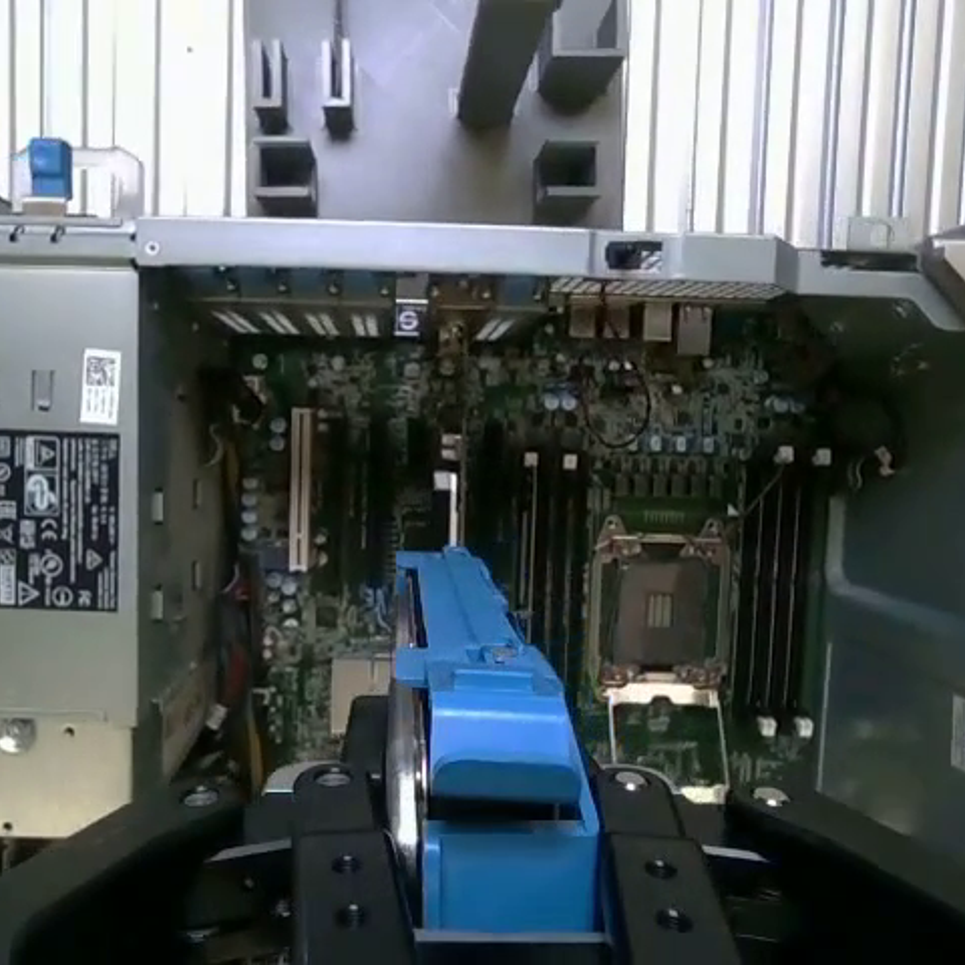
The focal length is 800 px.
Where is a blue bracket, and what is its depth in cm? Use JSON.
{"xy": [513, 869], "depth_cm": 10.0}
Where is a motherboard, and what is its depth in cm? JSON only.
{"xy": [630, 473], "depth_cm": 42.3}
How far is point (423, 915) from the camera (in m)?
0.10
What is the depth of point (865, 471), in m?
0.40
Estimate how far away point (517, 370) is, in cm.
42.0
